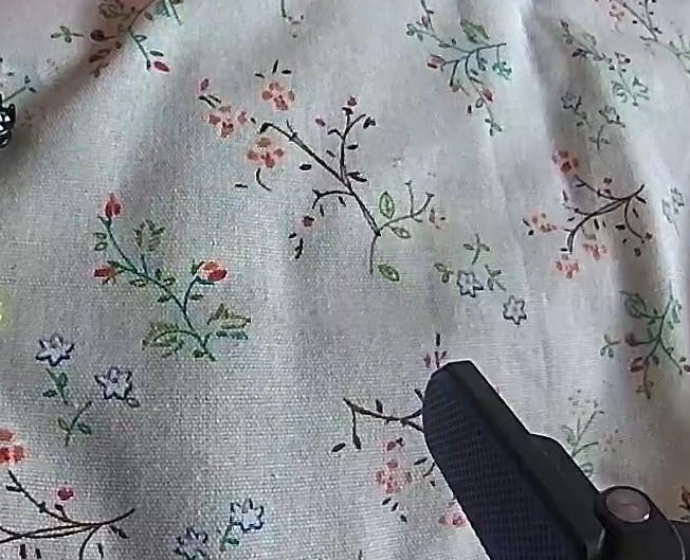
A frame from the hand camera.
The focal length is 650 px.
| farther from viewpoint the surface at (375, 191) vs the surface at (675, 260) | surface at (675, 260) |
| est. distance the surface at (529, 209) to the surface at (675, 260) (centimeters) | 7 |
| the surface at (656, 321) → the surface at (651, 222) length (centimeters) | 4 |
